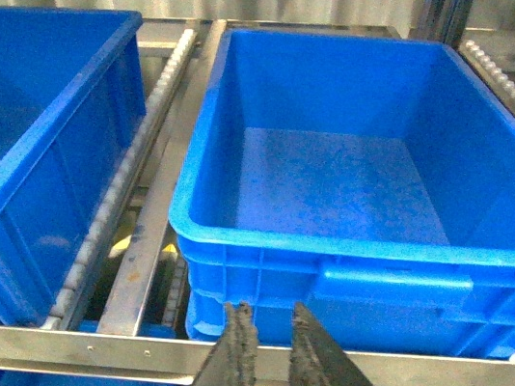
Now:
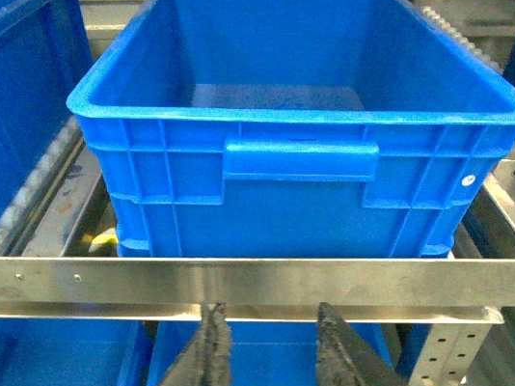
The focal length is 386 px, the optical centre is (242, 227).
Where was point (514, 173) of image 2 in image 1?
out of view
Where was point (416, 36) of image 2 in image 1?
[487, 123]
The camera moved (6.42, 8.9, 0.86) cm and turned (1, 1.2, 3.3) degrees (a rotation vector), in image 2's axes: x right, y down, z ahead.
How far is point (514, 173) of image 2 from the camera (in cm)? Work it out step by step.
Same point in image 1: out of view, so can't triangulate
Depth ≈ 44.2 cm
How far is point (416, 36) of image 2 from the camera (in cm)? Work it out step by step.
Same point in image 1: (487, 123)
Lens distortion: small
Corrected for the turn = (487, 123) rotated by (-1, -1.2, -3.3) degrees = (469, 118)
Parallax in y = 118 − 36 = 82 px
Pixels from centre = 118 − 227 = -109 px
Depth = (focal length × move down − pixels from centre × move ahead) ÷ parallax = (386 × 8.9 − (-109) × 0.86) ÷ 82 = (3435.4 − (-93.74)) ÷ 82 = 3529.14 ÷ 82 = 43.0 cm
